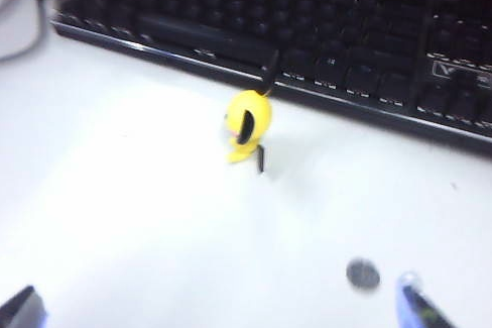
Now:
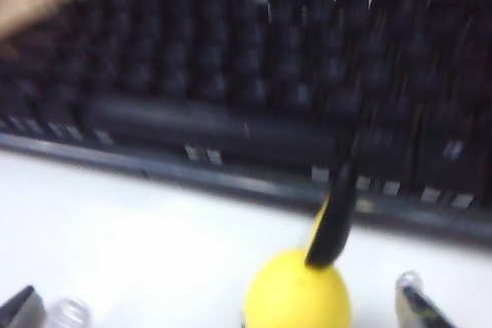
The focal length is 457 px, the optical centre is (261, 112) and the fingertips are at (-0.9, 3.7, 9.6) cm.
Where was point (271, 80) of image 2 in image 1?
[246, 17]
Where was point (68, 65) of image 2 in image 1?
out of view
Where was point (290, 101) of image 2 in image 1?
[256, 30]
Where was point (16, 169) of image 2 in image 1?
[86, 51]
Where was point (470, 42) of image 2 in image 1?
[354, 12]
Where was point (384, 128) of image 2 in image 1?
[302, 48]
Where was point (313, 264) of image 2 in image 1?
[260, 92]
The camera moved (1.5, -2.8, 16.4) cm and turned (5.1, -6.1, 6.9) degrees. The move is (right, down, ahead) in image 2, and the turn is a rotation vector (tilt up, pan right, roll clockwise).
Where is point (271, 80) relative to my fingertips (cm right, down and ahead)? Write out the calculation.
Match in image 1: (246, 17)
Lens distortion: small, but the point shifts too little to triangulate reliably
Depth by eye ~ 19.9 cm
Right of the camera = (x - centre x) * depth / focal length = (271 - 261) * 19.9 / 457 = 0.4 cm
Down from the camera = (y - centre y) * depth / focal length = (80 - 112) * 19.9 / 457 = -1.4 cm
From the fingertips = (right, down, depth) - fingertips = (0.4, -1.4, 19.9) - (-0.9, 3.7, 9.6) = (1.3, -5.1, 10.3) cm
Between the fingers? no
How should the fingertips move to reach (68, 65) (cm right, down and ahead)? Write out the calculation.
Match in image 1: out of view, so can't triangulate
Depth by eye ~ 22.8 cm
Right of the camera = (x - centre x) * depth / focal length = (68 - 261) * 22.8 / 457 = -9.6 cm
Down from the camera = (y - centre y) * depth / focal length = (65 - 112) * 22.8 / 457 = -2.3 cm
From the fingertips = (right, down, depth) - fingertips = (-9.6, -2.3, 22.8) - (-0.9, 3.7, 9.6) = (-8.7, -6.0, 13.2) cm
Between the fingers? no
